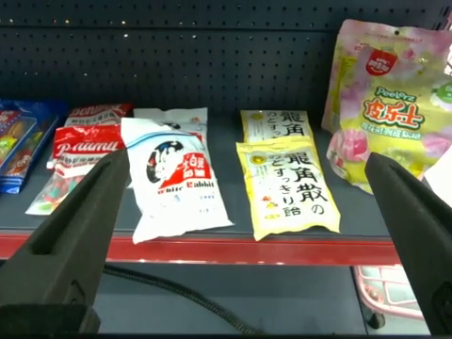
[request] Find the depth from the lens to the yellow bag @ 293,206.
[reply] about 418 millimeters
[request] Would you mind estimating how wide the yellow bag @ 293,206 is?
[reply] about 113 millimeters
